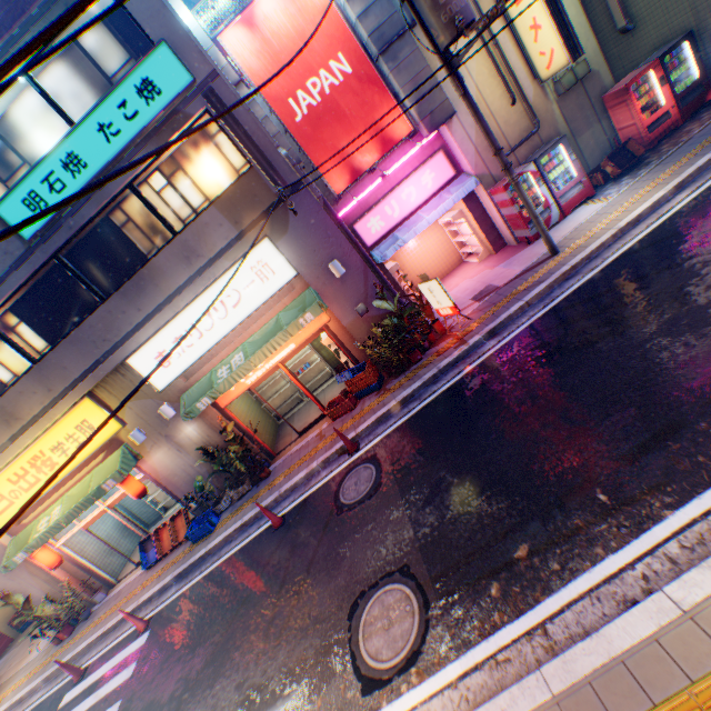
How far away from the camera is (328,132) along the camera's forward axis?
1042cm

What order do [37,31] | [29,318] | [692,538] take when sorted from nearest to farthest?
[692,538] → [37,31] → [29,318]

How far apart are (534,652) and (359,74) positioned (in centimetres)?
1290

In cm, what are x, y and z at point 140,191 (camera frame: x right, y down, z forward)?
(-550, -419, 909)

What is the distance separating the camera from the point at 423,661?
4375mm

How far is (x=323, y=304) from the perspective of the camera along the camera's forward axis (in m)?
9.52

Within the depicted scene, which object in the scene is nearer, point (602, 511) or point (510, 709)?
point (510, 709)

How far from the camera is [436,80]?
1015 cm

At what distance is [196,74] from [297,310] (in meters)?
5.97

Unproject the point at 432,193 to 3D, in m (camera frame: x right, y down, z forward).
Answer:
(2.58, -5.39, 11.86)

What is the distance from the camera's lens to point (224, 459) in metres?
11.3

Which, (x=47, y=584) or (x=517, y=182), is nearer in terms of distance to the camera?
(x=517, y=182)

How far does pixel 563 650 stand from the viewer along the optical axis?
11.8ft

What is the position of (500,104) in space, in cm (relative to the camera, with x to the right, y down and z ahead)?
(446, -770, 1093)

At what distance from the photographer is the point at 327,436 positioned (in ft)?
34.7

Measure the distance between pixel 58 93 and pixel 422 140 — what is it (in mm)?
9847

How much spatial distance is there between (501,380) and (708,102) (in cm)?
1155

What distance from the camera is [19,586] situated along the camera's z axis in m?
11.9

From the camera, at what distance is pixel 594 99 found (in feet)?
36.7

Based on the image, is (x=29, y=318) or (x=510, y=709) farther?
(x=29, y=318)

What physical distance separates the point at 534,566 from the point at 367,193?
1098 cm

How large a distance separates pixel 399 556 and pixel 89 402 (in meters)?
9.93

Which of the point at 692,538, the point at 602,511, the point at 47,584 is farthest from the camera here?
the point at 47,584
